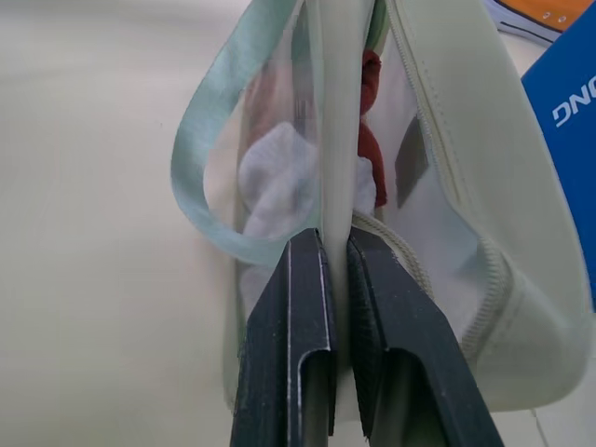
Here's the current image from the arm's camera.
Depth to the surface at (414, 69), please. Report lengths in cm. 12.3 cm
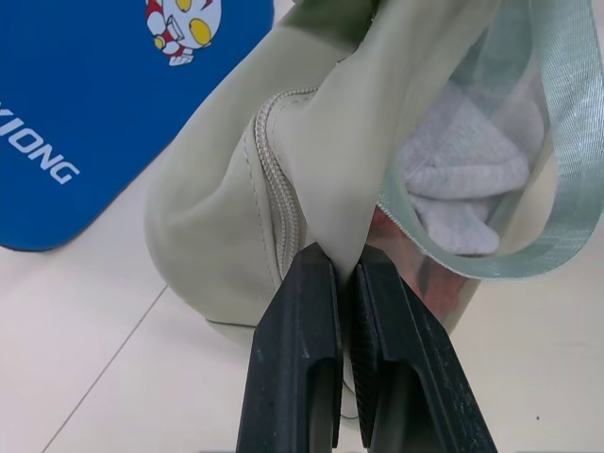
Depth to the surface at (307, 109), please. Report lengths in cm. 9.9 cm
